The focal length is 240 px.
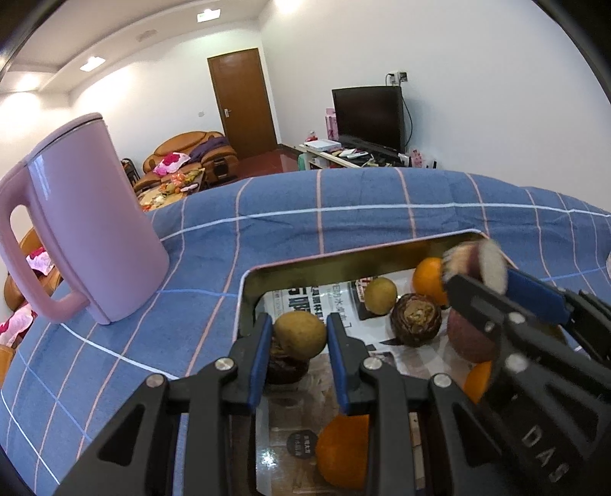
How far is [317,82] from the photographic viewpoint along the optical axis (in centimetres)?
195.4

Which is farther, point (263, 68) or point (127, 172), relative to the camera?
point (263, 68)

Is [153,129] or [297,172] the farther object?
[153,129]

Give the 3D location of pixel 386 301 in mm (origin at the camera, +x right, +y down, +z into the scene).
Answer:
(62, 28, 155)

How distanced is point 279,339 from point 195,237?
20.5 cm

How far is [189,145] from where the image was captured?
2903mm

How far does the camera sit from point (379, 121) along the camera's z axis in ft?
4.20

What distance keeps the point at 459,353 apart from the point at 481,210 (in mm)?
158

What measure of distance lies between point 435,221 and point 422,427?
0.19 metres

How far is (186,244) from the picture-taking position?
27.2 cm

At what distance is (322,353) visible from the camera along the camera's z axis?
150 millimetres

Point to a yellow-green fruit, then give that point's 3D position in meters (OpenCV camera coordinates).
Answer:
(301,335), at (0.001, 0.035, 0.108)

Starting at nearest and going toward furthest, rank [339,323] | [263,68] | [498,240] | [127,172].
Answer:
[339,323] < [498,240] < [127,172] < [263,68]

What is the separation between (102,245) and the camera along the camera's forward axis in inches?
6.68

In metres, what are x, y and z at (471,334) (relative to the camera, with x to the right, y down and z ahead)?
(0.102, 0.043, 0.105)

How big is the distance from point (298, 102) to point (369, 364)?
10.801ft

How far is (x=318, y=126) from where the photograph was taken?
2398 mm

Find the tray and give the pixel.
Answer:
(244, 298)

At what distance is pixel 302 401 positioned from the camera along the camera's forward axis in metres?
0.13
